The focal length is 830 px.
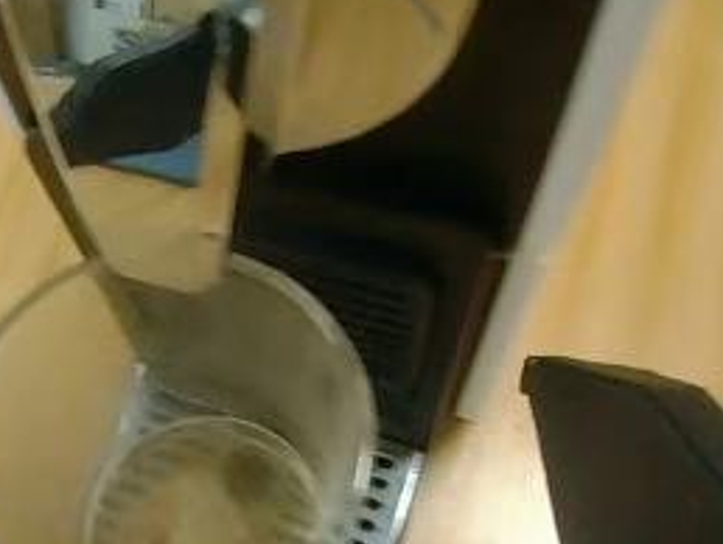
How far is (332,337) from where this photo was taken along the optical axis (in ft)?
0.472

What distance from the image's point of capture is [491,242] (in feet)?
0.469

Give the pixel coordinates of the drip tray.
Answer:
(374, 539)

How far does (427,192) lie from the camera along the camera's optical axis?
137mm

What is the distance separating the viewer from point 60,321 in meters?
0.151

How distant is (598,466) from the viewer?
10.6 centimetres

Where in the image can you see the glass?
(161, 455)

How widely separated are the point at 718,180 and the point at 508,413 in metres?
0.108

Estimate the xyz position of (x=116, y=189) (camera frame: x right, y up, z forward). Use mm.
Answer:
(-29, 10, 100)

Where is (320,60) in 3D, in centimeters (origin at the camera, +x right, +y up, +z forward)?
(-0.5, 2.5, 10.9)

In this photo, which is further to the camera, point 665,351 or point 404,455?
point 665,351

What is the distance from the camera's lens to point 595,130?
0.124 metres

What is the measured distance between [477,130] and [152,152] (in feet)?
0.158

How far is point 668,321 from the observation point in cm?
27.5

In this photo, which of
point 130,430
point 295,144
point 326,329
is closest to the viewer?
point 295,144

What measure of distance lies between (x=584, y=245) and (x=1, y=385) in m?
0.201

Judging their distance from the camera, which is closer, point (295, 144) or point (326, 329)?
point (295, 144)

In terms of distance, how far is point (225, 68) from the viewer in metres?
0.089

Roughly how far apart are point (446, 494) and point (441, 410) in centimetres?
4.8
